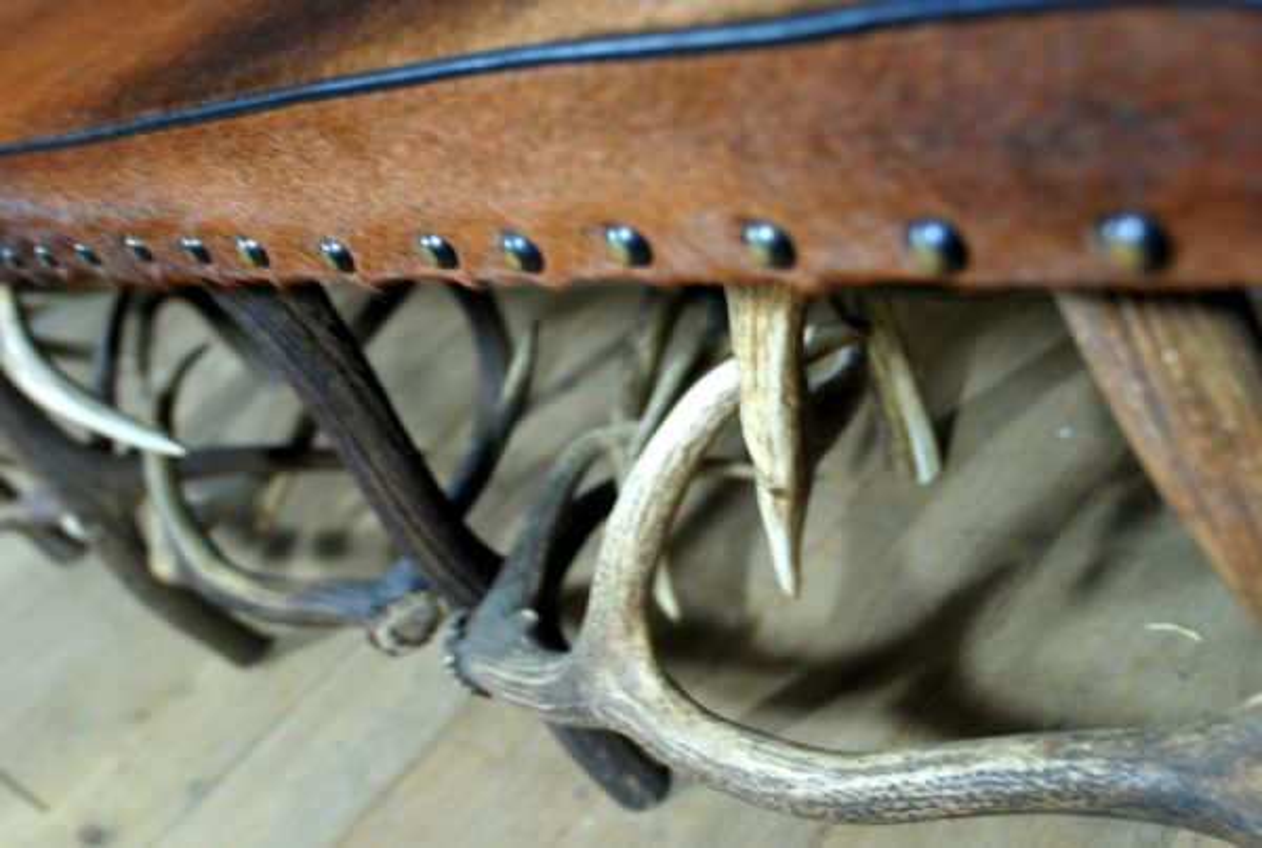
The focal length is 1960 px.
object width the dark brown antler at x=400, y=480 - 3.7 centimeters
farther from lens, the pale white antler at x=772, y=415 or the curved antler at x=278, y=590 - the curved antler
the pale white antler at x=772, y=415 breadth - 3.0 centimeters
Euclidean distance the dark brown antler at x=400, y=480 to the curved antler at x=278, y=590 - 21.6 centimeters
